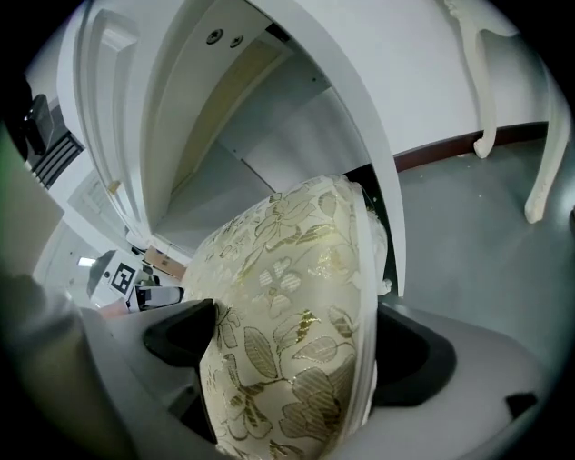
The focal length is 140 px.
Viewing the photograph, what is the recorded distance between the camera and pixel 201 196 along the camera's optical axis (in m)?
0.520

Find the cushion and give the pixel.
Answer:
(288, 353)

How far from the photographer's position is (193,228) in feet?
2.213

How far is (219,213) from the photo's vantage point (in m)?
0.570

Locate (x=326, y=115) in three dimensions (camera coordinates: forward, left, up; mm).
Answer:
(430, -148, 436)

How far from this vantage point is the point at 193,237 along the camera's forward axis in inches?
28.58

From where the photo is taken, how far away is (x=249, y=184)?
0.683 m

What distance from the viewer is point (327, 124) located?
45.6 centimetres

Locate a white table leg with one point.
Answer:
(482, 63)

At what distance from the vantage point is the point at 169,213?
599 millimetres

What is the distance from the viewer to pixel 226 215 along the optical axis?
0.586m
